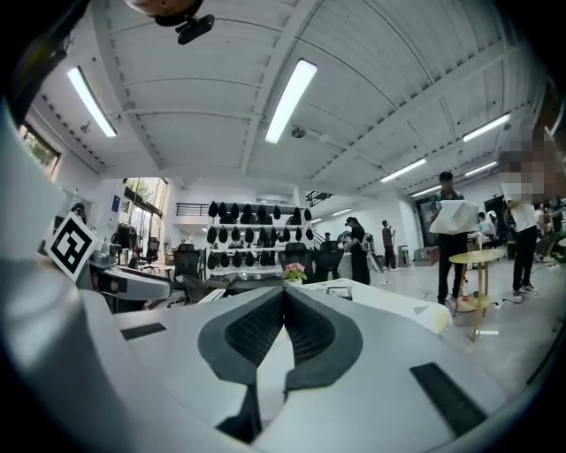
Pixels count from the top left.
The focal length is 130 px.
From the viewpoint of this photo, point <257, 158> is 2.8 m away.
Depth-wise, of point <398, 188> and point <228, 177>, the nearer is point <228, 177>.
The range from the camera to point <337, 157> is 2.7 m.
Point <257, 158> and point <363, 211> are 4.1 m apart.
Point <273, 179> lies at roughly 3.3 m from the camera.
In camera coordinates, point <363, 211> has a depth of 4.5 m.
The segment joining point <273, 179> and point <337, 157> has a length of 1.6 m.
